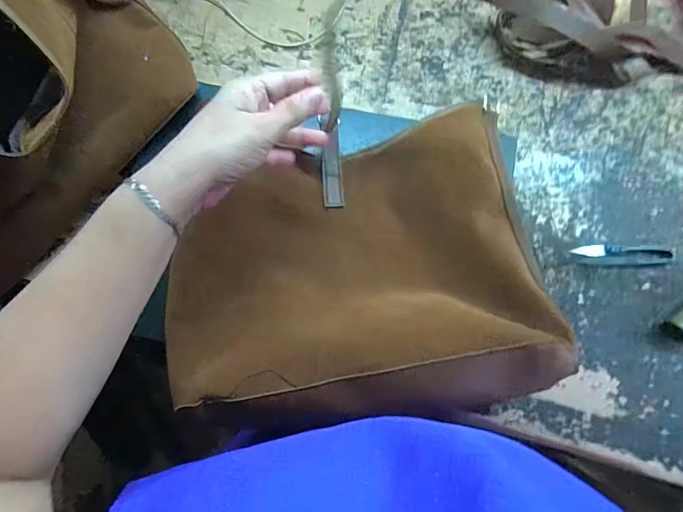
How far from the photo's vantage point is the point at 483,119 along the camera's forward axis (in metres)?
0.453

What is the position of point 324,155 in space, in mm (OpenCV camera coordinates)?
(-18, -102, 430)

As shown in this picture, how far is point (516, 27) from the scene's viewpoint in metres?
0.525

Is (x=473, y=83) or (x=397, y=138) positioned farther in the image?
(x=473, y=83)

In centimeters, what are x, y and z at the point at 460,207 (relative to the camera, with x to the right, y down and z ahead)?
(11.2, -4.6, 41.2)

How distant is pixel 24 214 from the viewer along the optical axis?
386 millimetres

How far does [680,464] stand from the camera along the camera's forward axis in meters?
0.425

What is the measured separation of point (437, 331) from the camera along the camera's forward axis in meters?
0.332

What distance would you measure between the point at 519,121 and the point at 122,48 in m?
0.450

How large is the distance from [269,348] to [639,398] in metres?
0.377

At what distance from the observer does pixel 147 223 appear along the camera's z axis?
0.243 m

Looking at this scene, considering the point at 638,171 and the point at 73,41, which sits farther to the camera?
the point at 638,171

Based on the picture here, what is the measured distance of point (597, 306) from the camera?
46.3cm

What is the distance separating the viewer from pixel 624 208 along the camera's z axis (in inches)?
19.63

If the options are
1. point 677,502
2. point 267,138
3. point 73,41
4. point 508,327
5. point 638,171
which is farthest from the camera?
point 677,502

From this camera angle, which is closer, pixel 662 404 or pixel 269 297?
pixel 269 297

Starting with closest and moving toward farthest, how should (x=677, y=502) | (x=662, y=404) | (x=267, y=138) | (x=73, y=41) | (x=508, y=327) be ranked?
(x=267, y=138) < (x=508, y=327) < (x=73, y=41) < (x=662, y=404) < (x=677, y=502)

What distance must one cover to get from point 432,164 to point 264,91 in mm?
201

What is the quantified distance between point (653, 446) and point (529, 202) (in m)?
0.267

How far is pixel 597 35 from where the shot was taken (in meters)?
0.493

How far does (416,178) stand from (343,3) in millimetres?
296

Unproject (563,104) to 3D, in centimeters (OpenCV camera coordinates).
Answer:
(26.8, -18.5, 53.3)

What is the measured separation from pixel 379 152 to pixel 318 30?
222 millimetres
